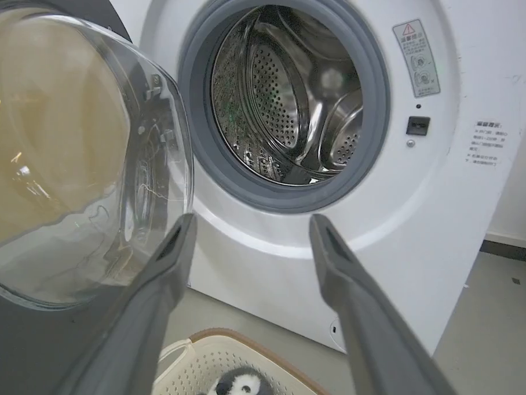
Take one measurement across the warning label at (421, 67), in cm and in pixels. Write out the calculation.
Real span ~ 8.0 cm
Edge pixels: (406, 22), (430, 94)
Apparent span = sqrt((430 - 406)**2 + (94 - 22)**2) = 76 px
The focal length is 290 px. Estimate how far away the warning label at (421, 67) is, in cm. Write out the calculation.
Distance from the camera = focal length * real span / apparent span = 290 * 8.0 / 76 = 30.5 cm
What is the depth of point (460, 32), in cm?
26.1
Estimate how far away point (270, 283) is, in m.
0.564
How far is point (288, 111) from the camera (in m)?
0.792
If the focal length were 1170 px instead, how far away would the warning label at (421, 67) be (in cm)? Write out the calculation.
Distance from the camera = focal length * real span / apparent span = 1170 * 8.0 / 76 = 123.2 cm
